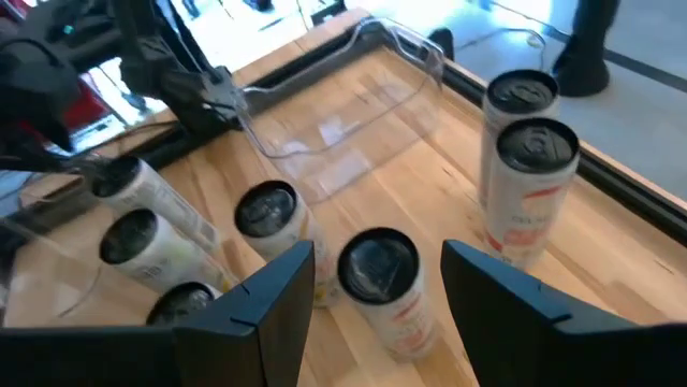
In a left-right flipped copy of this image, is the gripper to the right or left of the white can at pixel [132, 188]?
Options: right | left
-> left
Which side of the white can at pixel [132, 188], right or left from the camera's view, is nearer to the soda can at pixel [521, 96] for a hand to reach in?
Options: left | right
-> right
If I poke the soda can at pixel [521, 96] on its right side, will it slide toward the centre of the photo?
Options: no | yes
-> yes
